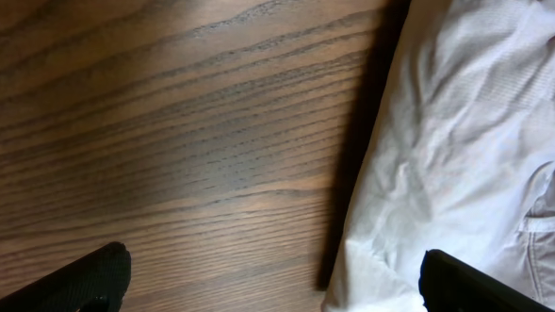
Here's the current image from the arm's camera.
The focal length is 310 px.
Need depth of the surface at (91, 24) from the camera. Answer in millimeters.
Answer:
~137 mm
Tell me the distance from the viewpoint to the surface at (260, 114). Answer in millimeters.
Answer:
~179 mm
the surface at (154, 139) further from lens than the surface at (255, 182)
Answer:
no
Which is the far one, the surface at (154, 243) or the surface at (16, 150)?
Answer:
the surface at (154, 243)
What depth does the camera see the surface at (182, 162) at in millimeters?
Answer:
~179 mm
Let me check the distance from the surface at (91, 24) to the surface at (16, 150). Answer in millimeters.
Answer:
~75 mm
